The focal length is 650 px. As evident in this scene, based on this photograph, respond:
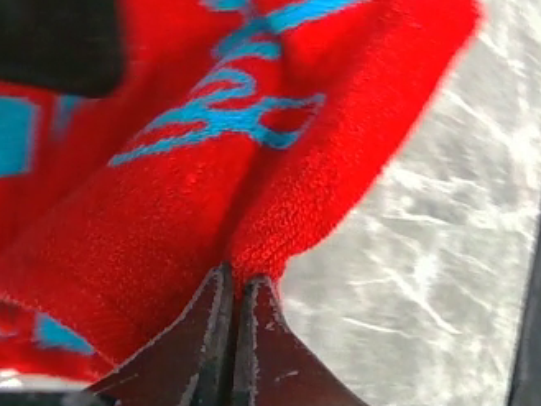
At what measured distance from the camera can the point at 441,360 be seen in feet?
0.79

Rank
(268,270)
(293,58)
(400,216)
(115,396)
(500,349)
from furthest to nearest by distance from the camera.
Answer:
(500,349) → (400,216) → (293,58) → (268,270) → (115,396)

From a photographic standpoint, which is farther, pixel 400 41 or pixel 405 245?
pixel 405 245

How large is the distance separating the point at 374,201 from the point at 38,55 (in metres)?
0.12

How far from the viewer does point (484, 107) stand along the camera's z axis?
0.23 meters

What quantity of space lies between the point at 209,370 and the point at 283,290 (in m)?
0.13

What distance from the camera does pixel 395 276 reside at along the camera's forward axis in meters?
0.23

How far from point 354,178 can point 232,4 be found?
0.196 ft

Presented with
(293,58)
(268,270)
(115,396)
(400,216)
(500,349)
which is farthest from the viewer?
(500,349)

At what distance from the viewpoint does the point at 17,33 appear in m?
0.13

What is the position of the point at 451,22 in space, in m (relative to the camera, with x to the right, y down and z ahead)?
(0.045, -0.045, 0.162)

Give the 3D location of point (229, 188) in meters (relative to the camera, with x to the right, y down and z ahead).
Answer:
(-0.009, -0.003, 0.148)

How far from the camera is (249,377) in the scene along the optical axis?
0.283ft

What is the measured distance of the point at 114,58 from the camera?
0.514 ft

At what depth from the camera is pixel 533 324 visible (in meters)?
0.26

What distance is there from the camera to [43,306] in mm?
139

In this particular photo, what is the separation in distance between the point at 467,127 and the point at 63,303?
0.518 feet

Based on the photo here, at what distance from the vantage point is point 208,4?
17.4cm

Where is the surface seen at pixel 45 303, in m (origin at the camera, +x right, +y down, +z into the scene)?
(-0.049, 0.022, 0.139)

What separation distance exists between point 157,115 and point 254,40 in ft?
0.11

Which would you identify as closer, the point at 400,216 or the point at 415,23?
the point at 415,23

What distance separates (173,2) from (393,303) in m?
0.13

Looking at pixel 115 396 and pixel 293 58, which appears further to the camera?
pixel 293 58
